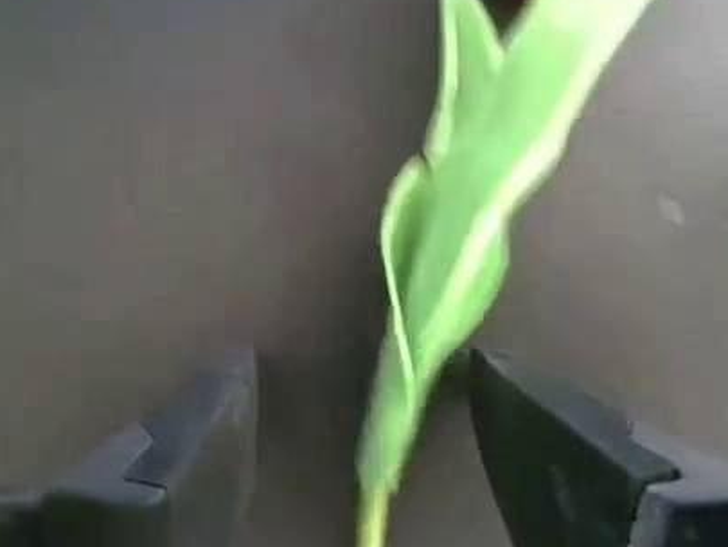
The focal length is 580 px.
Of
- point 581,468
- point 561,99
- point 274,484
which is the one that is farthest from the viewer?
point 274,484

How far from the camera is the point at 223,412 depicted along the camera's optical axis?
7.8 cm

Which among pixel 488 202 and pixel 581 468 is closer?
pixel 581 468

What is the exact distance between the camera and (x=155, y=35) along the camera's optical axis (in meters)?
0.127

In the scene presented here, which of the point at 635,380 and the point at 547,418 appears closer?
the point at 547,418

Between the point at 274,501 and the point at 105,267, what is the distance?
6.2cm

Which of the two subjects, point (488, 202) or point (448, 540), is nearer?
point (488, 202)

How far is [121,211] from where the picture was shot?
0.124 m

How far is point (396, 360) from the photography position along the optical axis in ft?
0.377

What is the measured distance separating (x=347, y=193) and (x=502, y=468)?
0.064 m

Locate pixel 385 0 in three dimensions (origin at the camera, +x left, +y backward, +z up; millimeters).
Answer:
(-5, -130, 60)

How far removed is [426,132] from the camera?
0.129 metres

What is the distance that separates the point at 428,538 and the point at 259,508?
0.118 ft

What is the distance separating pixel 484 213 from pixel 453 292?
0.015m

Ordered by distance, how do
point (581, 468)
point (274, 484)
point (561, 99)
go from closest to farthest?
1. point (581, 468)
2. point (561, 99)
3. point (274, 484)

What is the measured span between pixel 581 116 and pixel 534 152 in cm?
4.2

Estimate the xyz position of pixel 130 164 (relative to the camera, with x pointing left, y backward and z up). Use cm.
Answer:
(5.1, -12.5, 2.4)

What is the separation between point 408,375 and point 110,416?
0.064 metres

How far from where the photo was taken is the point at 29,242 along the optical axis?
0.122 metres

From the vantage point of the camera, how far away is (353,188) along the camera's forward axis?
0.419 ft

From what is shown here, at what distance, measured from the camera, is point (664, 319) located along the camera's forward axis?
0.131 metres

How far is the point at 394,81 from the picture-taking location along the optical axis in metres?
0.129

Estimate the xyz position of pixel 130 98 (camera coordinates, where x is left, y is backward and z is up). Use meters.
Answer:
(0.052, -0.125, 0.039)
